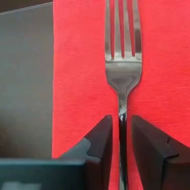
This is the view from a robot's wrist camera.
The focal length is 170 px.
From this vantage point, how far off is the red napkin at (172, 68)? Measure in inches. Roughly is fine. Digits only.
4

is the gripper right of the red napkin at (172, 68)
no

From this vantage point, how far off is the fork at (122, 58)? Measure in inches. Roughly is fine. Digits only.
4

